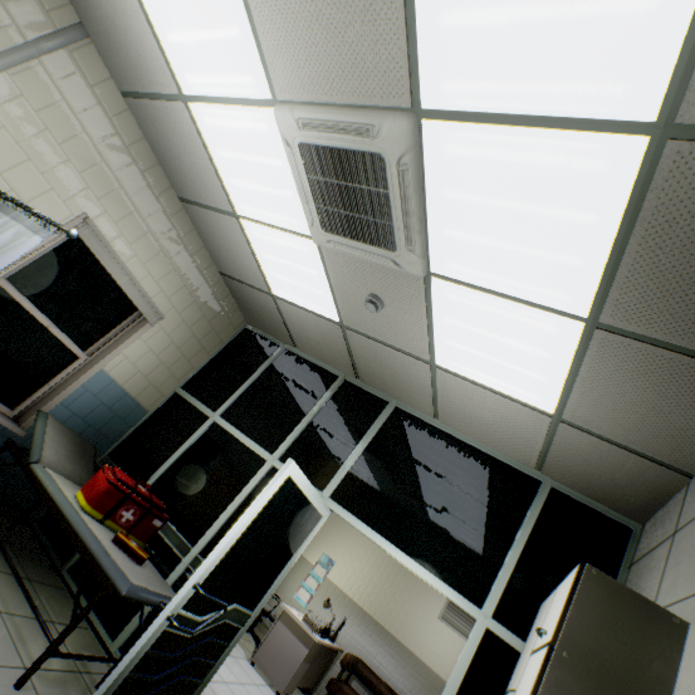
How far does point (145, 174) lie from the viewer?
3890 millimetres

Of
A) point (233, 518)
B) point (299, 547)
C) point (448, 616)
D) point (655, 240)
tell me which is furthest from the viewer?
point (448, 616)

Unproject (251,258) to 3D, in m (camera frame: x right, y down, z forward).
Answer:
(-0.99, -0.92, 4.13)

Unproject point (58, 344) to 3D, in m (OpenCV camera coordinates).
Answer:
(-2.87, -0.03, 3.97)

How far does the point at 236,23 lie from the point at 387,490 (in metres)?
3.66

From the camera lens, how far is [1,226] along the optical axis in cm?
213

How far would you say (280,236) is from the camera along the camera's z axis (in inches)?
138

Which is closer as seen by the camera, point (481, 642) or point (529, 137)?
point (529, 137)

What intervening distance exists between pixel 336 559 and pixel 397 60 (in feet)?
28.9

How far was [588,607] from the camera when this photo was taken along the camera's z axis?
183 centimetres

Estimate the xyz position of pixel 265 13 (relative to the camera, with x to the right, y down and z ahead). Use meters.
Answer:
(-0.42, -1.73, 2.05)

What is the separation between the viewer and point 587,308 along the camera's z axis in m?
2.12

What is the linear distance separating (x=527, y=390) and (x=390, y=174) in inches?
70.2

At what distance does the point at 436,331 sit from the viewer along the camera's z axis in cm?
307

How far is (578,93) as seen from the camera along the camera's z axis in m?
1.50

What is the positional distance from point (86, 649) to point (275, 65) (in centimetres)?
442

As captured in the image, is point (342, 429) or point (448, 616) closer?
point (342, 429)

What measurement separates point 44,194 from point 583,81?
389 cm

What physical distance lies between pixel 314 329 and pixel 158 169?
2241 mm

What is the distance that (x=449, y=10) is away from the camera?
1.56m

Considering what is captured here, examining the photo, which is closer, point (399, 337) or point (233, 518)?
point (399, 337)

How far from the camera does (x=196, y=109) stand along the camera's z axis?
2970mm

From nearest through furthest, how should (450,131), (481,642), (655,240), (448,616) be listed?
(655,240), (450,131), (481,642), (448,616)
